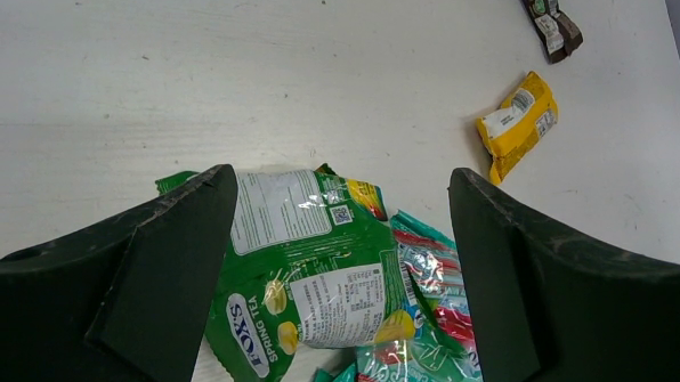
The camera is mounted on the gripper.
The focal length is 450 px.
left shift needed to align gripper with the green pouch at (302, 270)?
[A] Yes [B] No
A
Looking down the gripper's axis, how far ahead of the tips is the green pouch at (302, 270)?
1.3 centimeters.
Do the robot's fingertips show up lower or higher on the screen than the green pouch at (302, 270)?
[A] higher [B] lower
A
